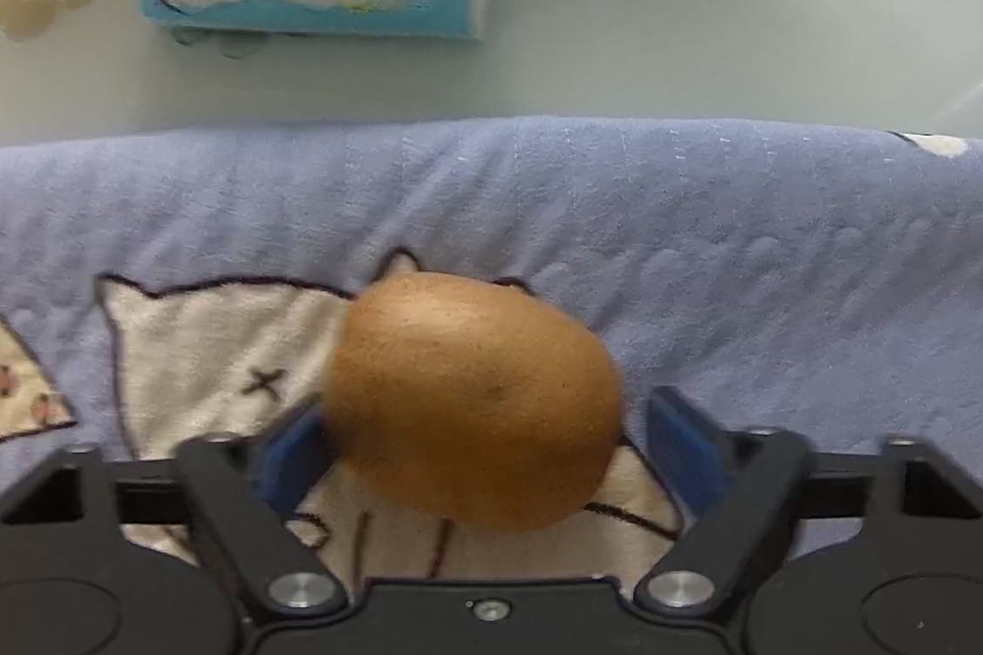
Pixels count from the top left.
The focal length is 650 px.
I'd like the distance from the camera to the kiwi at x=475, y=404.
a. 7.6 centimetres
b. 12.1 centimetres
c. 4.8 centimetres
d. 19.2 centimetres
b
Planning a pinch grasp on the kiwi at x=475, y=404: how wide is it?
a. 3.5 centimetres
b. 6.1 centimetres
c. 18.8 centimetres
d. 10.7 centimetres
b
